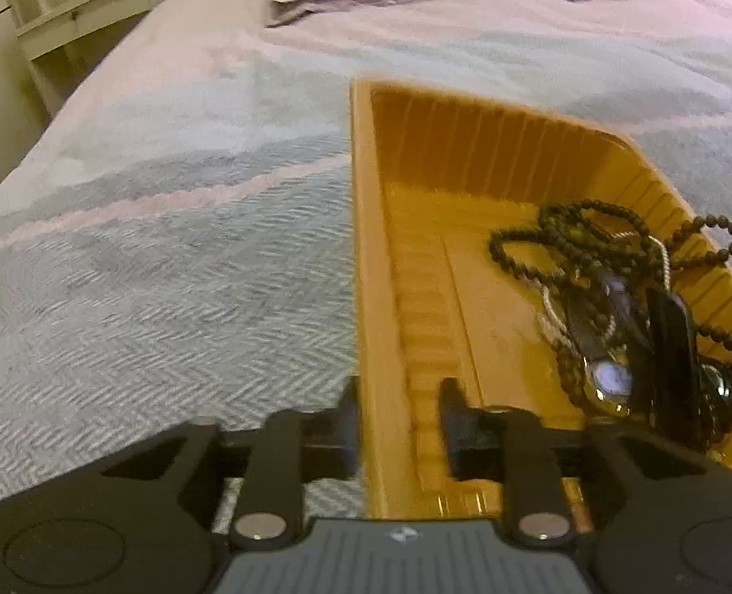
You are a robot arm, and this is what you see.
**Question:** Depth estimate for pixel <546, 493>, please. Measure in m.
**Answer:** Roughly 0.069 m.

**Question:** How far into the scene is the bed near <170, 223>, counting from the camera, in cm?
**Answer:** Looks like 37.6 cm.

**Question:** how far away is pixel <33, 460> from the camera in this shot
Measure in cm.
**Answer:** About 21.8 cm.

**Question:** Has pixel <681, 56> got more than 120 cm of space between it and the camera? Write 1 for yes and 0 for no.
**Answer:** 0

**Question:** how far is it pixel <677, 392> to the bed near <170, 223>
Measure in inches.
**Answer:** I get 14.7 in.

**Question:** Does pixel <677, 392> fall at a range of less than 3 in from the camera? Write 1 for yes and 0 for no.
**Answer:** 0

